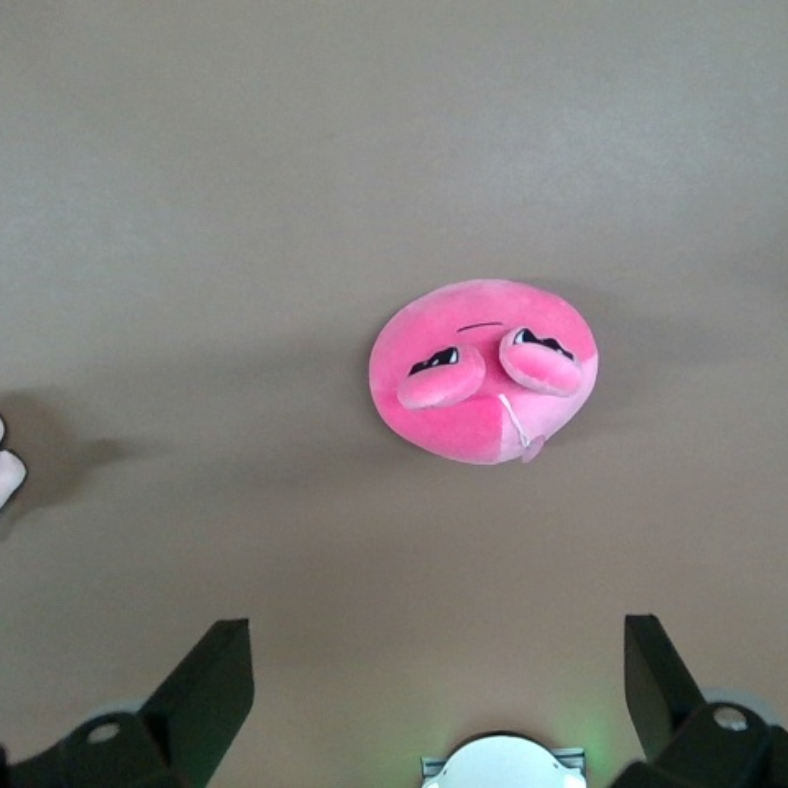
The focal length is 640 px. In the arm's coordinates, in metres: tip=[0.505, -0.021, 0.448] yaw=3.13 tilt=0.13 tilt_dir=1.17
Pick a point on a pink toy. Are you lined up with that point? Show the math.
Pink toy: pixel (485, 361)
Going straight down, the gripper lands at: (480, 384)
Error right in the image ~ 0.003 m
Error up in the image ~ 0.015 m
Image right, in the arm's axes = (cos(yaw), sin(yaw)) = (cos(3.13), sin(3.13)) = (-1.000, 0.012)
Image up, in the arm's axes = (-sin(yaw), cos(yaw)) = (-0.012, -1.000)
Move = error right * image right + error up * image up = 0.003 * (-1.000, 0.012) + 0.015 * (-0.012, -1.000) = (-0.003, -0.015) m
New position = tip + move = (0.505, -0.021) + (-0.003, -0.015) = (0.502, -0.036) m
Length of the move = sqrt((-0.003)**2 + (-0.015)**2) = 0.015 m
Lined up (within 0.02 m)? 0.015 < 0.02, so yes
